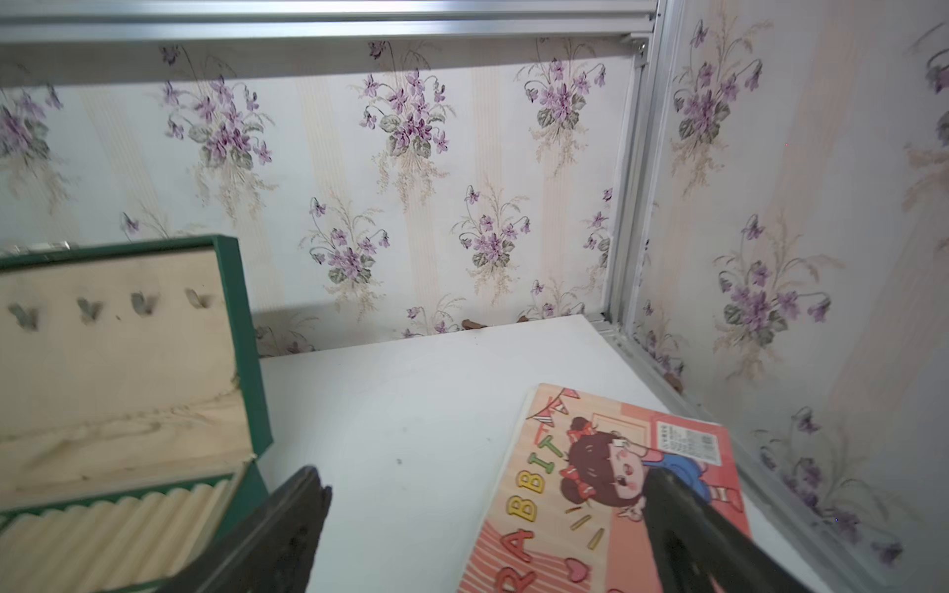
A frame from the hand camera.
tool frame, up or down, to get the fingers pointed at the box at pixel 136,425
down
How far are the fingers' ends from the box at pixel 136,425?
roughly 13.0 in
